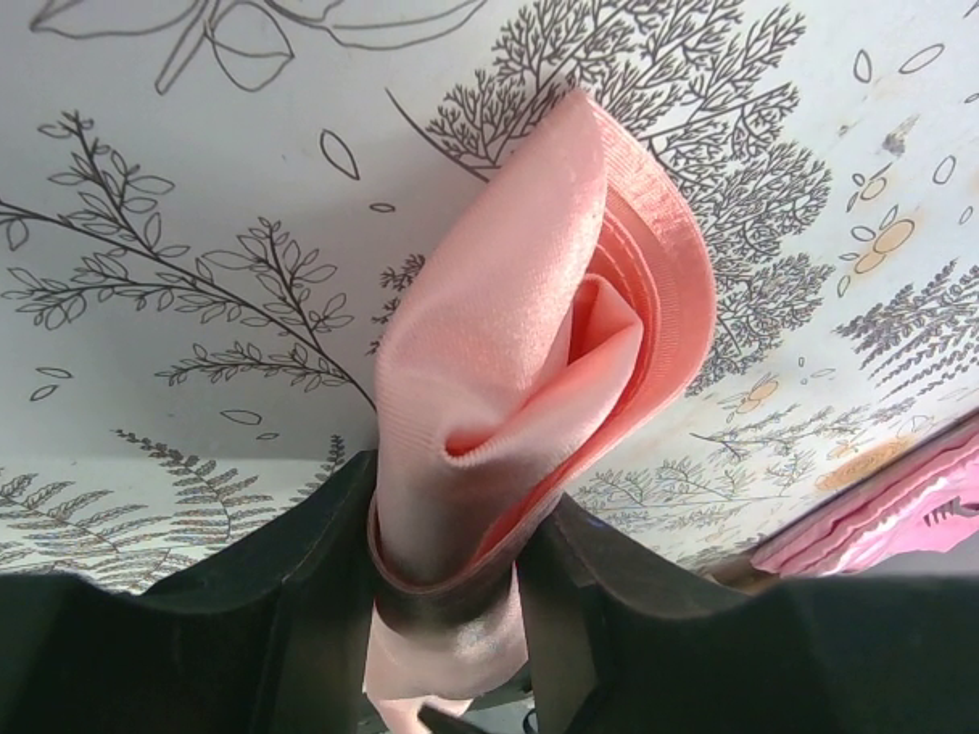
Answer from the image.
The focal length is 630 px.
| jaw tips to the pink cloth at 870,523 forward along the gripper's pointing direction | 73 millimeters |
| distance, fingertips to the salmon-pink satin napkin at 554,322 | 65 millimeters |
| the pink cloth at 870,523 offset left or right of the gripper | Right: 216 millimeters |
